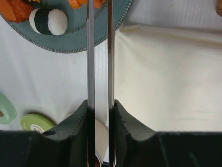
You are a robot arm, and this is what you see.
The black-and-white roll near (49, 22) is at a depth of 19.3 cm.
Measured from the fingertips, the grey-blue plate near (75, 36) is 11.2 cm away.
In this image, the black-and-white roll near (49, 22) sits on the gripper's left.
